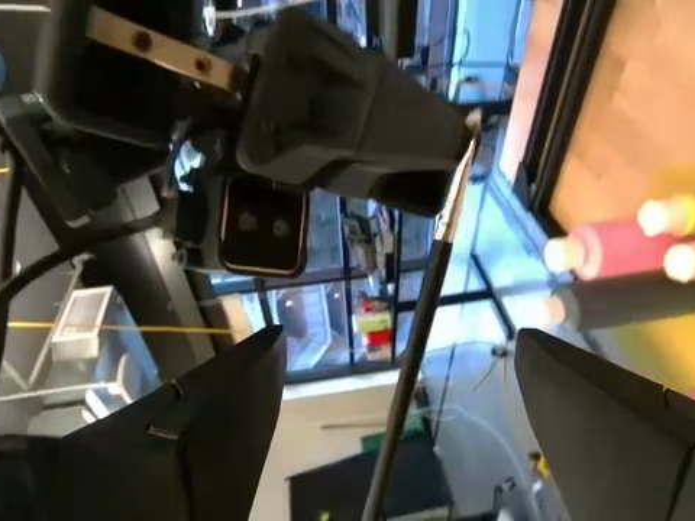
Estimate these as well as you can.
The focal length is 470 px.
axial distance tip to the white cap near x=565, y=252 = 11 inches.
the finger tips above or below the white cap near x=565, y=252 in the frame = Below.
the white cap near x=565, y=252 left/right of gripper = Right.
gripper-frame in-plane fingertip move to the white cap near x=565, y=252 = Right by 7 inches / down by 3 inches.
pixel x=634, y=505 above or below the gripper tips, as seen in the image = Below.
